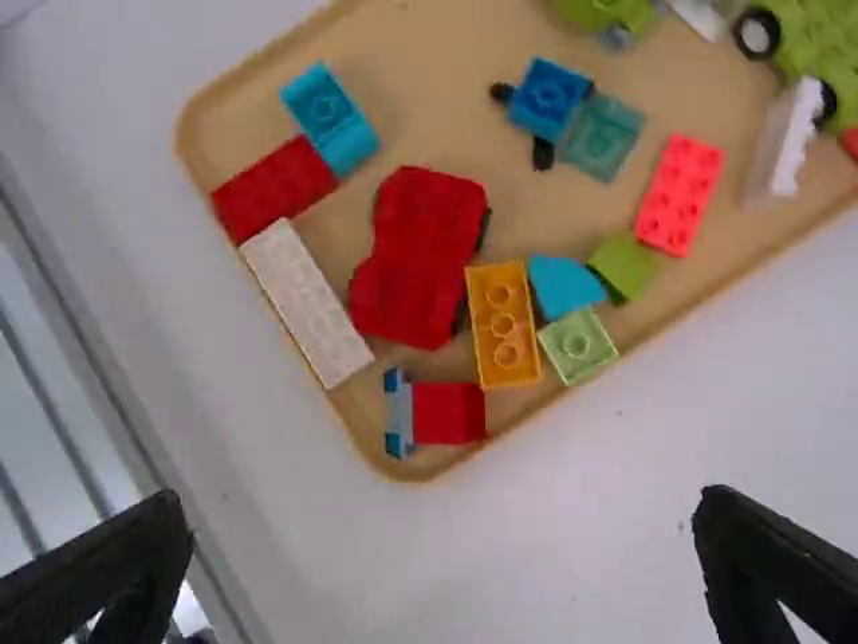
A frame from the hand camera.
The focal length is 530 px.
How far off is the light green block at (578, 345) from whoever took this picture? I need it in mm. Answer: 275 millimeters
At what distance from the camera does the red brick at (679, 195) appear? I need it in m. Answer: 0.289 meters
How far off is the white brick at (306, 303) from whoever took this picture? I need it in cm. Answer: 29.3 centimeters
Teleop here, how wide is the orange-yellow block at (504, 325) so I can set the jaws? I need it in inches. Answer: 1.3 inches
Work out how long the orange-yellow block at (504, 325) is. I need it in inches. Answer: 2.6 inches
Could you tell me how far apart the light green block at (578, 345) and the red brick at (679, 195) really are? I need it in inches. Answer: 4.1 inches
